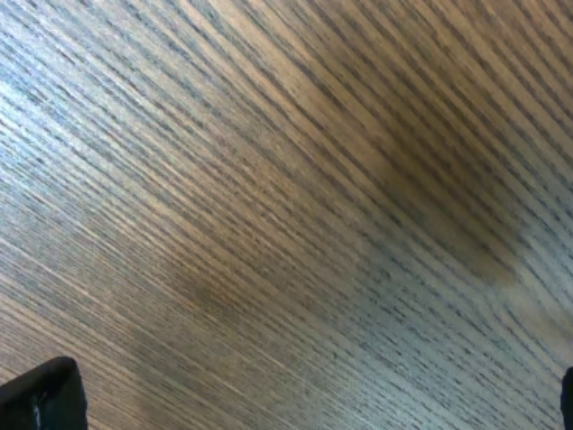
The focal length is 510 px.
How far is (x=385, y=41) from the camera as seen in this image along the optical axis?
0.089 meters

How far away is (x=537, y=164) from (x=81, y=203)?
0.308ft

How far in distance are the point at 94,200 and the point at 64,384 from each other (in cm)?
3.7

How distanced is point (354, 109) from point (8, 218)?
0.257 feet

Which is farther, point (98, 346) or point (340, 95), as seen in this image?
point (98, 346)

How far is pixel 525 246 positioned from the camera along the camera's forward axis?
0.103 metres

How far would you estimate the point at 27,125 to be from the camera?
0.343 feet

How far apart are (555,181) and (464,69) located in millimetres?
30

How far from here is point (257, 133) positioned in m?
0.099

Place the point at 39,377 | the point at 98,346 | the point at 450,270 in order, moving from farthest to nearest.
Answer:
1. the point at 98,346
2. the point at 450,270
3. the point at 39,377

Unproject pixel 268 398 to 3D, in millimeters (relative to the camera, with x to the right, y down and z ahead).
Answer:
(-4, 46, 130)

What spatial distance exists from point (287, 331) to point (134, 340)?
3.7 centimetres

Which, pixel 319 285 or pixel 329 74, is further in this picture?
pixel 319 285

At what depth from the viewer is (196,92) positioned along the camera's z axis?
0.097 metres

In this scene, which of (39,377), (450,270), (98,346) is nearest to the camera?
(39,377)

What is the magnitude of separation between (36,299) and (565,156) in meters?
0.121

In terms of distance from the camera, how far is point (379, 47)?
8.9 centimetres

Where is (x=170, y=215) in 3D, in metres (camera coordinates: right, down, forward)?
(-0.024, 0.000, 0.110)

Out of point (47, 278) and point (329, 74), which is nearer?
point (329, 74)

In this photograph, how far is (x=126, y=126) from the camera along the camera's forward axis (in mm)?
102

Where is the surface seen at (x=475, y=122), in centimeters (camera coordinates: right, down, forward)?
(3.6, -1.8, 9.3)

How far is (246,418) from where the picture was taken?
0.134 metres

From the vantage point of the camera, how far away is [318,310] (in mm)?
116
